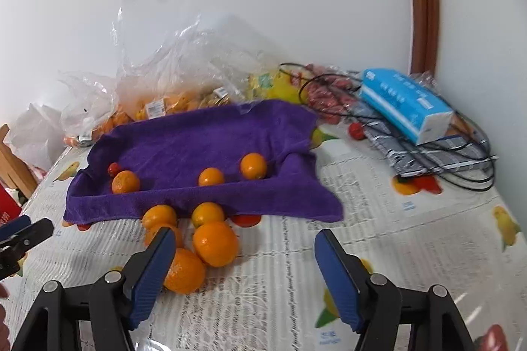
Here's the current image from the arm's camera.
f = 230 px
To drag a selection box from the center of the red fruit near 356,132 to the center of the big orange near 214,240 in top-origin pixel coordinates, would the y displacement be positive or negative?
Positive.
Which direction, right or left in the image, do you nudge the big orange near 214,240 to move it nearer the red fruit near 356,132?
Right.
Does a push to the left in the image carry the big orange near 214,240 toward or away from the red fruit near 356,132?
Away from.
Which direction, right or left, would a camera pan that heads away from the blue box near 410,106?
Left.
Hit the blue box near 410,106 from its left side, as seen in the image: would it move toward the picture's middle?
No.
